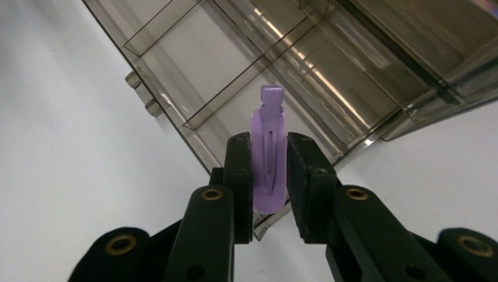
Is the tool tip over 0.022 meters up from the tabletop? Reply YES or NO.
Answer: YES.
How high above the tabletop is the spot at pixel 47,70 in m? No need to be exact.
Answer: 0.00
